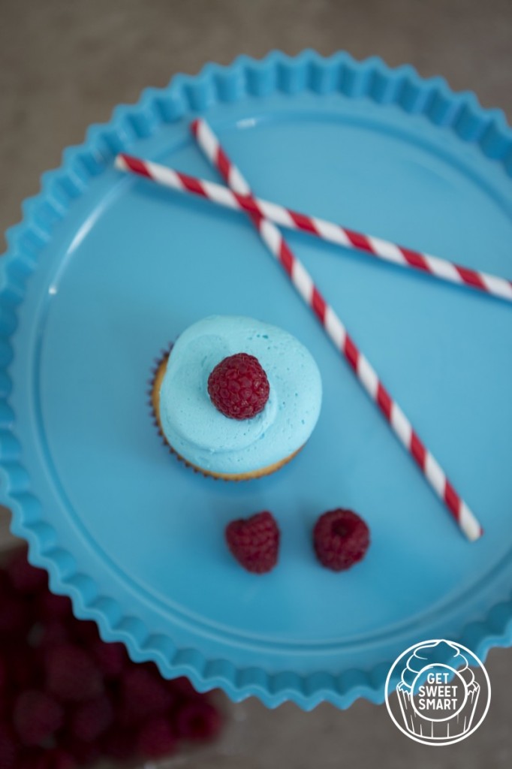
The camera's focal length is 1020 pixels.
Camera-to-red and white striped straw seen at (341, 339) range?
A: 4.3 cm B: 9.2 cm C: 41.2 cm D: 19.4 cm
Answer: C
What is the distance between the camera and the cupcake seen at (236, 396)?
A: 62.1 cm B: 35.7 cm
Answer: B
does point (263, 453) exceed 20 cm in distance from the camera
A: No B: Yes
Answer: B
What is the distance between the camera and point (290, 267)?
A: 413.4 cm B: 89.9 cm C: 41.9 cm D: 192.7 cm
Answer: C
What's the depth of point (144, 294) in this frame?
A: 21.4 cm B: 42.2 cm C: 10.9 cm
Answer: B
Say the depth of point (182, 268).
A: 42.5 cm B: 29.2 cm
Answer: A
